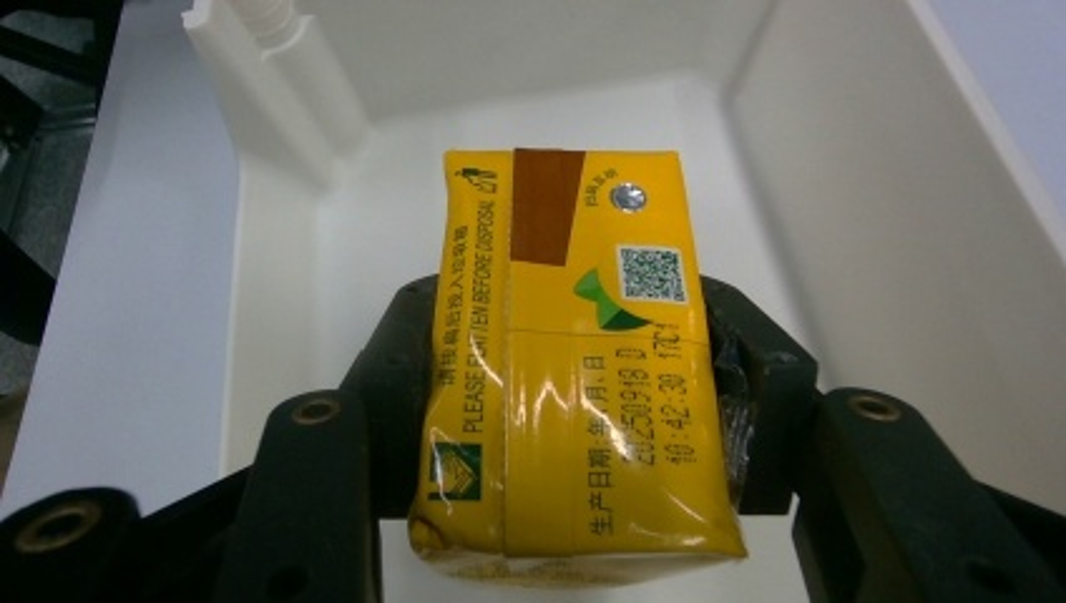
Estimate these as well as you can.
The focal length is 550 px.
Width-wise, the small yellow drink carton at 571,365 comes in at 0.040 m.
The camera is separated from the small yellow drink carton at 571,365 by 0.078 m.
